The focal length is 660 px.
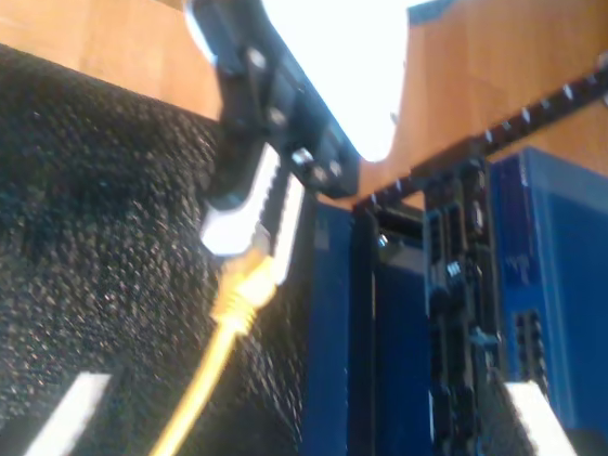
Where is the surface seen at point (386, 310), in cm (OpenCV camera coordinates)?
(9.3, 9.3, 74.8)

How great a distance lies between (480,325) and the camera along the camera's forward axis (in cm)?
55.9

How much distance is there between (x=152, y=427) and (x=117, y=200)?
0.195m

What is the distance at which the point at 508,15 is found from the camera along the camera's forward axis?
2449mm

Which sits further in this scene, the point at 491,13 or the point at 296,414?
the point at 491,13

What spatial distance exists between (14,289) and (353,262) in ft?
1.254

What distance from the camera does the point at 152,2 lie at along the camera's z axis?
30.05 inches

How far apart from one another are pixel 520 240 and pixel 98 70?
0.462 m

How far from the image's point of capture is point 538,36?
2533 mm

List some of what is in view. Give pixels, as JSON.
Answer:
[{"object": "held plug", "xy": [245, 288]}]

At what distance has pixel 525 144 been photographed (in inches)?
24.55

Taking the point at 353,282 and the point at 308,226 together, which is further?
the point at 353,282

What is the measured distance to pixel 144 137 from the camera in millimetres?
605

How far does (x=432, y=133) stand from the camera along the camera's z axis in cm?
203.6

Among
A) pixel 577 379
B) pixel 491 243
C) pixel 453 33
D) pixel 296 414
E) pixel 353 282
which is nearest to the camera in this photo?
pixel 577 379

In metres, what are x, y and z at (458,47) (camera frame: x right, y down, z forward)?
(0.522, -0.610, 2.227)

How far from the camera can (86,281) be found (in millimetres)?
551

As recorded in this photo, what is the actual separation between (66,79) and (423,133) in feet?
5.087
